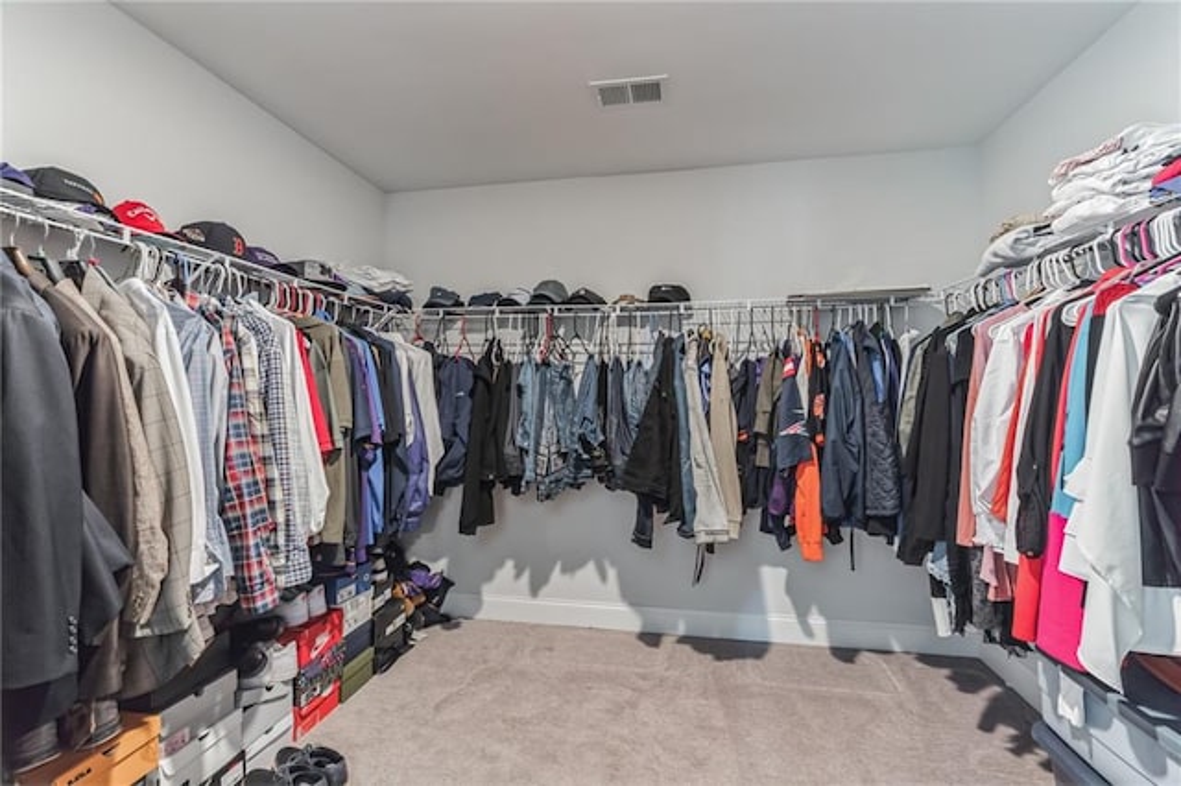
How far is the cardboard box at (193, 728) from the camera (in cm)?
157.9
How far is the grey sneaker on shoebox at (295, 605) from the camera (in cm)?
197.9
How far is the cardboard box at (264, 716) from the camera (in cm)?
184.4
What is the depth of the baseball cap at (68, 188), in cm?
137.3
